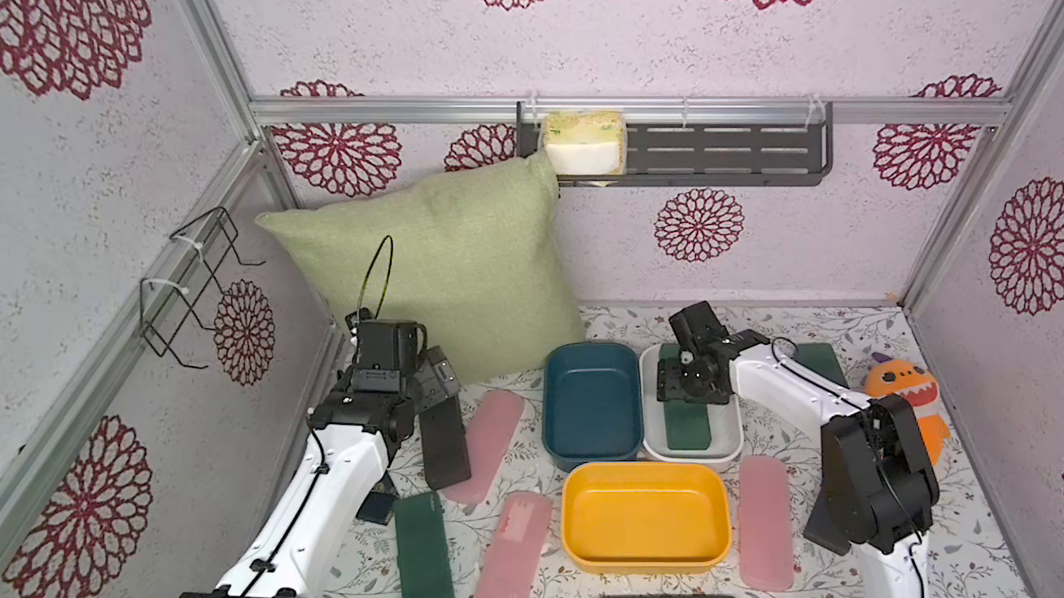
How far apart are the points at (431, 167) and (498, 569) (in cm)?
67.3
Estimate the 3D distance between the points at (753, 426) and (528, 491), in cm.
40.3
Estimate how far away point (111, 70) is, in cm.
69.7
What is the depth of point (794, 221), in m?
1.146
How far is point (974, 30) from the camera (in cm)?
88.6
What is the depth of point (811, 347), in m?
1.167
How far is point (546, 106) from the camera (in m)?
0.940
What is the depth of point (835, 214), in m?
1.136
